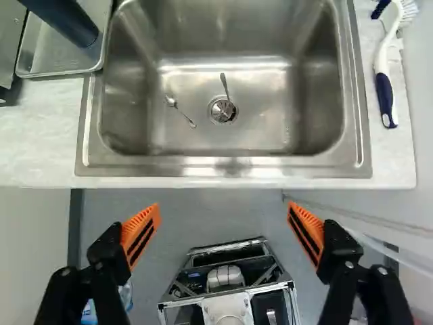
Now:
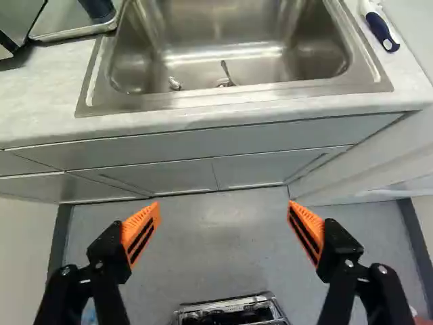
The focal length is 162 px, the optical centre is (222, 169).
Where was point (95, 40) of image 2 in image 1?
[83, 80]
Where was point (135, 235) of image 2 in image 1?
on the gripper
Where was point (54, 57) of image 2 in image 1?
[45, 98]
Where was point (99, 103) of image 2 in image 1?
[95, 162]
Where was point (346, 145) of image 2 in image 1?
hidden
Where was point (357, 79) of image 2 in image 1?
[339, 161]
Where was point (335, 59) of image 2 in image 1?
[330, 119]
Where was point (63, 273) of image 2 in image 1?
on the gripper
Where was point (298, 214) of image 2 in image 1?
on the gripper
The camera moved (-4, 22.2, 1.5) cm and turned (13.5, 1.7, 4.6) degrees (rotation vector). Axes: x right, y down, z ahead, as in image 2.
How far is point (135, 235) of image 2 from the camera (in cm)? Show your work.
Match in image 1: it moves with the camera, so can't triangulate
Depth by eye ≈ 13.1 cm
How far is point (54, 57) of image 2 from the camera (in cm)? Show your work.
Match in image 1: (45, 98)
Lens distortion: too large to triangulate
Depth by eye ≈ 36.8 cm
